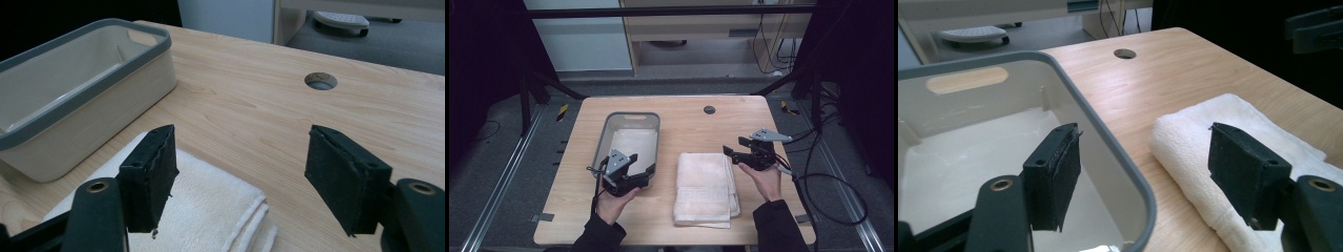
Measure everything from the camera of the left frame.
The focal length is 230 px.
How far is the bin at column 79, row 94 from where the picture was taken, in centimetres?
25.3 centimetres
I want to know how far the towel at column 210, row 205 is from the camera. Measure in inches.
7.4 inches
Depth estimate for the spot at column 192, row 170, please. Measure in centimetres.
20.6 centimetres
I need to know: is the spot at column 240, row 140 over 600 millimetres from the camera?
Nope
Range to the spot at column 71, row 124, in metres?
0.261 metres
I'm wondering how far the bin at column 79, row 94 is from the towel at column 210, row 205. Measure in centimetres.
19.1 centimetres
